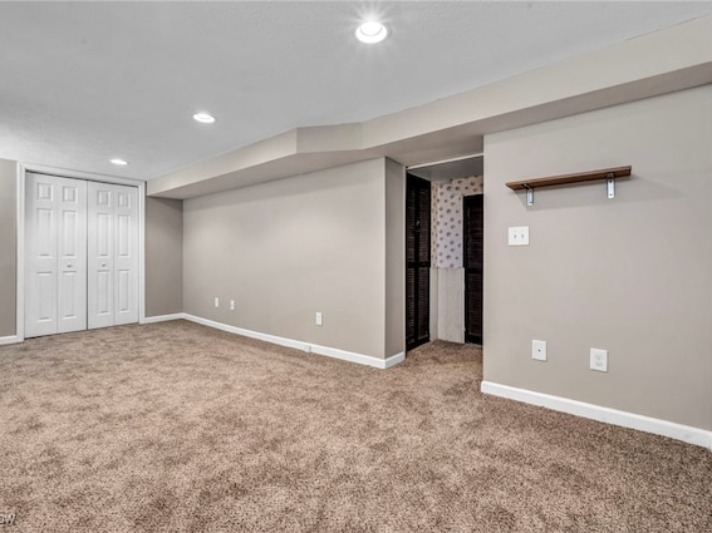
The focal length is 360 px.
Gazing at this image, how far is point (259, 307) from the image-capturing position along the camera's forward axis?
4507 millimetres

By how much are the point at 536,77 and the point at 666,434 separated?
2.21 m

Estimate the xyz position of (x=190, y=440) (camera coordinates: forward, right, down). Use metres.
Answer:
(2.02, -0.94, 0.99)

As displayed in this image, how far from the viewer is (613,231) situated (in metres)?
2.25

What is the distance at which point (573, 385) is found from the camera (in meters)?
2.40

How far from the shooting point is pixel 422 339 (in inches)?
166

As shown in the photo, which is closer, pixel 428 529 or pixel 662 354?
pixel 428 529

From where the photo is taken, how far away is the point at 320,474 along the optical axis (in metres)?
1.72

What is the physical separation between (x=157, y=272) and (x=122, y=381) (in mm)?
2989

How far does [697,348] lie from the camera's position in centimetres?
202

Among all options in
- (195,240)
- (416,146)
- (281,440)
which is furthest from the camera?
(195,240)

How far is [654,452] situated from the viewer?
76.6 inches

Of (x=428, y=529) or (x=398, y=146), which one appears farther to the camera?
(x=398, y=146)

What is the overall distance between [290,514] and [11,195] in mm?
4995

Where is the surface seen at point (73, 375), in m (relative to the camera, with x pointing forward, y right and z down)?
(3.09, -2.46, 0.95)

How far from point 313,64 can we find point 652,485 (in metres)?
2.76

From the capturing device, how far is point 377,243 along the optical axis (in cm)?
342

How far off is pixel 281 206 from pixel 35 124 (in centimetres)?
228

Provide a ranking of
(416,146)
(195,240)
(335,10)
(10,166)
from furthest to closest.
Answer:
(195,240) > (10,166) > (416,146) > (335,10)

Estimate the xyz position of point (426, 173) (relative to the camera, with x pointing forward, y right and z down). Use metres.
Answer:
(4.04, 0.77, -1.03)

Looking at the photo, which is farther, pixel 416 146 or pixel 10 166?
pixel 10 166

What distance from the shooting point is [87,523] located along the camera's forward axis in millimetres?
1383

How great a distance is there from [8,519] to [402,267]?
308cm
